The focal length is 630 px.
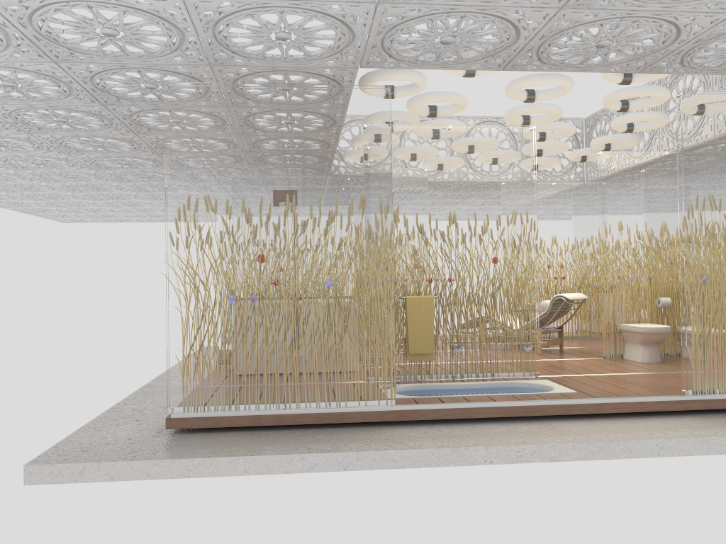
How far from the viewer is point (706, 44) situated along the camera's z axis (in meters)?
4.80

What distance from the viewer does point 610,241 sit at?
7896 millimetres

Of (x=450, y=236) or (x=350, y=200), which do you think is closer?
(x=350, y=200)

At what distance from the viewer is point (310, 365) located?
5.02 meters

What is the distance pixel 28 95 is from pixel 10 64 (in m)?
0.90

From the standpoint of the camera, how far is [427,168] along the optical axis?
6.41 m

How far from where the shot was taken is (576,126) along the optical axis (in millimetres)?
11856

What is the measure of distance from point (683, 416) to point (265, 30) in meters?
4.57

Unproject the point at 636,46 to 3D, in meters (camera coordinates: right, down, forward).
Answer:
(2.10, -1.73, 4.82)

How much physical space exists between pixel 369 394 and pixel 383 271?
1.00 metres

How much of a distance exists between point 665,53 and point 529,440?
3218 mm

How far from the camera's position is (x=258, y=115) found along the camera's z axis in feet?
16.4

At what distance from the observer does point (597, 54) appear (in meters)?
4.98

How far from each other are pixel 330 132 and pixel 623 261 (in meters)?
4.65

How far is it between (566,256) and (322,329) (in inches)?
259

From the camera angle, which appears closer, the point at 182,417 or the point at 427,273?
the point at 182,417

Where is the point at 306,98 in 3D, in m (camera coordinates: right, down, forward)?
(-0.45, -1.40, 5.05)

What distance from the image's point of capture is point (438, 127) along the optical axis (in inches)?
253

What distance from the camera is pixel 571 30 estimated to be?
450 cm

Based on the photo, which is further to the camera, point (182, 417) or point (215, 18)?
point (182, 417)

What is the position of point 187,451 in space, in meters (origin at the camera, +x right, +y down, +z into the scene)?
(-1.24, 1.27, 4.44)

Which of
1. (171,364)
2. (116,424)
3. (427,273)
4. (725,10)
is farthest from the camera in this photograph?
(427,273)

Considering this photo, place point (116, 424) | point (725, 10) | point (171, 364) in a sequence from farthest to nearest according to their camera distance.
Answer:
1. point (116, 424)
2. point (171, 364)
3. point (725, 10)
